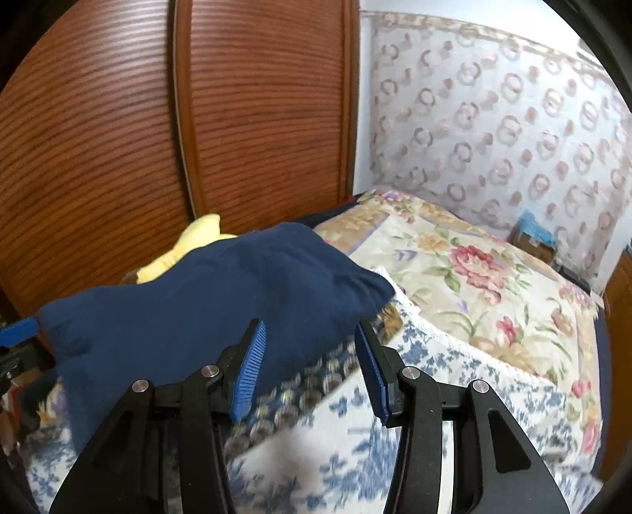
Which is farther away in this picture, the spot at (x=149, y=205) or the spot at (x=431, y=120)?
I think the spot at (x=431, y=120).
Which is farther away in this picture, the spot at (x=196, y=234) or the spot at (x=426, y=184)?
I think the spot at (x=426, y=184).
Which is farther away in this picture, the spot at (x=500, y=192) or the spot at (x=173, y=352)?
I think the spot at (x=500, y=192).
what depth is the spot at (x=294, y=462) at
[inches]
It's about 6 in away.
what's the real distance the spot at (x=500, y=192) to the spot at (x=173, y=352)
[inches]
About 77 in.
